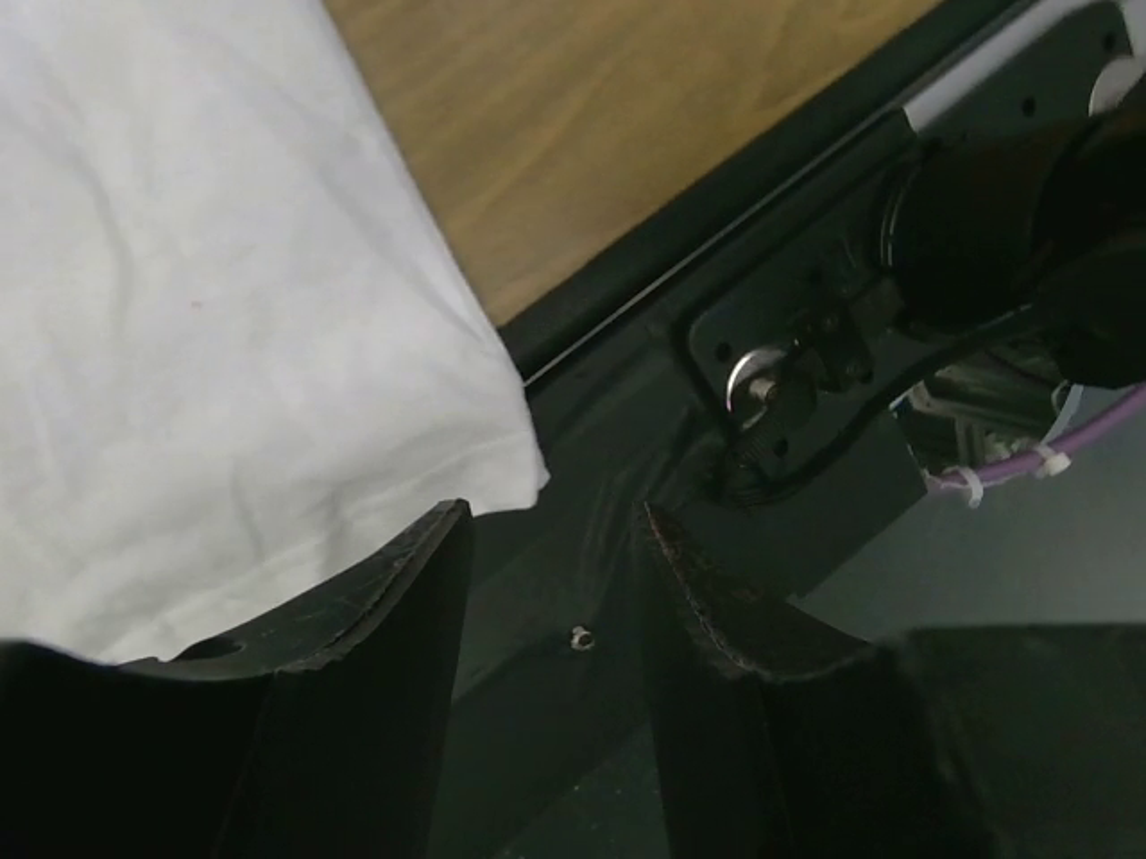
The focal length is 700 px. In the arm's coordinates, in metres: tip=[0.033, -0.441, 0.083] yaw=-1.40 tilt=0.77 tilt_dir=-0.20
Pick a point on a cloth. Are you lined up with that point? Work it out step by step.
Cloth: pixel (256, 367)
Spot straight below the gripper: (488, 459)
Offset right in the picture ≈ -0.061 m
Offset up in the picture ≈ 0.029 m
Picture right, in the arm's axes = (cos(yaw), sin(yaw)) = (cos(-1.40), sin(-1.40)) = (0.170, -0.985)
Picture up, in the arm's axes = (-sin(yaw), cos(yaw)) = (0.985, 0.170)
Move = offset right · picture right + offset up · picture up = -0.061 · (0.170, -0.985) + 0.029 · (0.985, 0.170) = (0.018, 0.065) m
New position = tip + move = (0.033, -0.441) + (0.018, 0.065) = (0.051, -0.376) m
Distance to move = √(0.018² + 0.065²) = 0.067 m
Lined up (within 0.02 m)? 0.067 ≥ 0.02, so no
